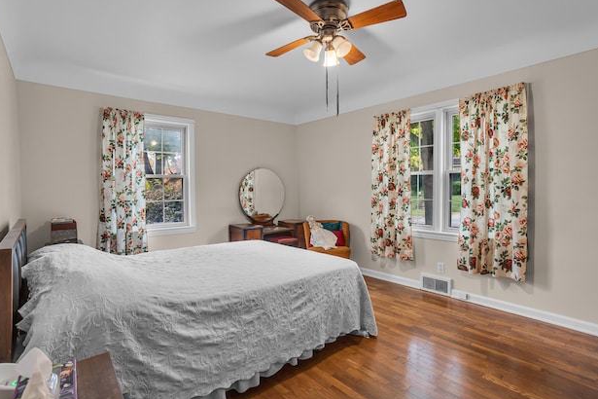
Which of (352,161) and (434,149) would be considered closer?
(434,149)

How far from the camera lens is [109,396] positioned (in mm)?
1021

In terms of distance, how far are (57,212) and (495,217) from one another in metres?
4.59

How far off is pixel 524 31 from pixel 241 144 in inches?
142

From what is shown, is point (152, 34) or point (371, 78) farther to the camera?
point (371, 78)

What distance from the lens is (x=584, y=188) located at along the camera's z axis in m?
2.76

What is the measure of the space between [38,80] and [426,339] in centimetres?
452

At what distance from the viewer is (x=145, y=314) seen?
167 centimetres

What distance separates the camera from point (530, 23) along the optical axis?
257 centimetres

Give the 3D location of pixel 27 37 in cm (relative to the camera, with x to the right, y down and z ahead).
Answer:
(-230, -137, 274)

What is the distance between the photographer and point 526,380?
6.81 feet

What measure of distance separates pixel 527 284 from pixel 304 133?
3.70 meters

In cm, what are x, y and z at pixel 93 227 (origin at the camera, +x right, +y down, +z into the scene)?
(-235, 32, 371)

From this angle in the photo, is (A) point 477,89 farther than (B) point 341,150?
No

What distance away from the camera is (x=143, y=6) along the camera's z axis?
229cm

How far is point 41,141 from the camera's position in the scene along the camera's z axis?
3404 millimetres

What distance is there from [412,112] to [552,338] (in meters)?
2.68

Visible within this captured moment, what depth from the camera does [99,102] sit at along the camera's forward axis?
3737 mm

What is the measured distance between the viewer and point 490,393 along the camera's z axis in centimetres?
195

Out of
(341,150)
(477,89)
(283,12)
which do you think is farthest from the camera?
(341,150)

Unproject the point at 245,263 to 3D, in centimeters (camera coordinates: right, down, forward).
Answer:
(-43, 52, 262)

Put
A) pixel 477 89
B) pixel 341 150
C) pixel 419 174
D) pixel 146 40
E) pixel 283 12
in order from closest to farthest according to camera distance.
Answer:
1. pixel 283 12
2. pixel 146 40
3. pixel 477 89
4. pixel 419 174
5. pixel 341 150

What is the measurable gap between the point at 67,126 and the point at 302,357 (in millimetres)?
3446
